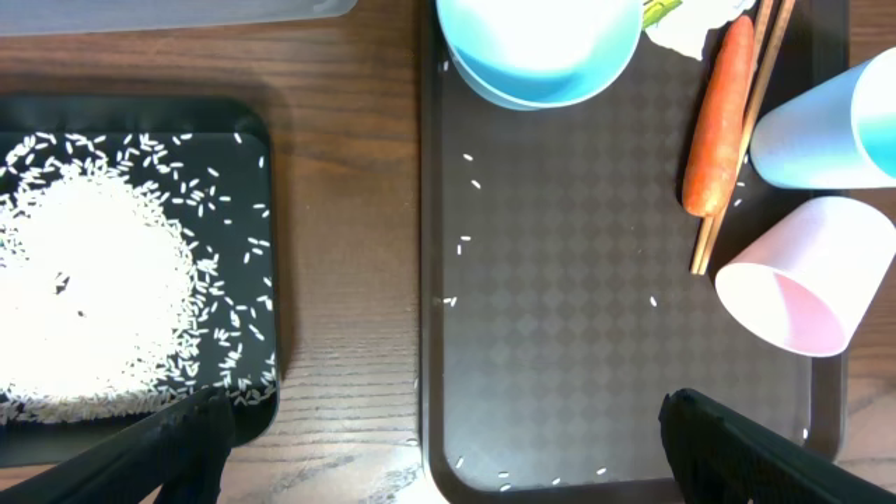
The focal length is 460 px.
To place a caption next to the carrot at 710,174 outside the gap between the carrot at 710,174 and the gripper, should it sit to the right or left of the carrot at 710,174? Right
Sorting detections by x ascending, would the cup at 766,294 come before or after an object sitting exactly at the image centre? After
